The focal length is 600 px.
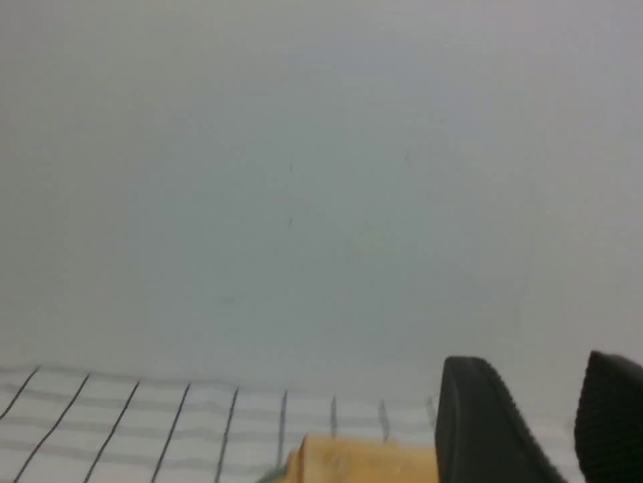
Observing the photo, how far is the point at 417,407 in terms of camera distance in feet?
1.934

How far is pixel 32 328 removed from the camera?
573 millimetres

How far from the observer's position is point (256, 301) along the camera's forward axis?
0.586 m

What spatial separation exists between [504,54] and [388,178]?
0.144 m

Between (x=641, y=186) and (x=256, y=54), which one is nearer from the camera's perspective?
(x=256, y=54)

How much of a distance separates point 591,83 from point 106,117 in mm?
428

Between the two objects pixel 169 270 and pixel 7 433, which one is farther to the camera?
pixel 169 270

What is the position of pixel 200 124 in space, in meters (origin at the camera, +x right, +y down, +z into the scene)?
(-0.107, -0.103, 0.533)

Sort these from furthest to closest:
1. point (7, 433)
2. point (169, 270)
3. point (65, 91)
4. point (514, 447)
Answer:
point (169, 270)
point (65, 91)
point (7, 433)
point (514, 447)

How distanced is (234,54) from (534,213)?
0.314m

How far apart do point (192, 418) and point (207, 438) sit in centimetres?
3.0

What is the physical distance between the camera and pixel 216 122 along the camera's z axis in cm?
53.4

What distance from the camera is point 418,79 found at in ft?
1.759

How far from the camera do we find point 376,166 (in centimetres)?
55.8

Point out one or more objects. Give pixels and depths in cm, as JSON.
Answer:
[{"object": "checked cloth", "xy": [72, 416], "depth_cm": 50.7}]

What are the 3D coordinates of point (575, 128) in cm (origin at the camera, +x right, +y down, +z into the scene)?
(23.1, -10.3, 56.2)

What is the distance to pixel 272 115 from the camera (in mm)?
536

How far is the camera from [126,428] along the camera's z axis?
50.1cm
